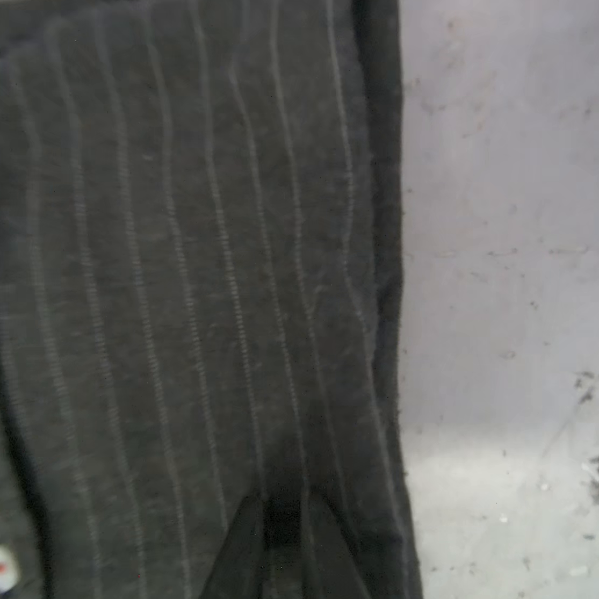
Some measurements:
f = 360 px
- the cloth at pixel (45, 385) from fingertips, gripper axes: 6.2 centimetres to the left, 2.5 centimetres up, 1.8 centimetres forward
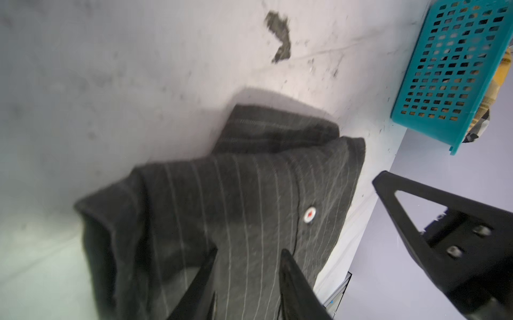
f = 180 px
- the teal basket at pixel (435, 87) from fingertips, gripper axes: 30.9 centimetres to the right, 5.3 centimetres up, 25.2 centimetres forward
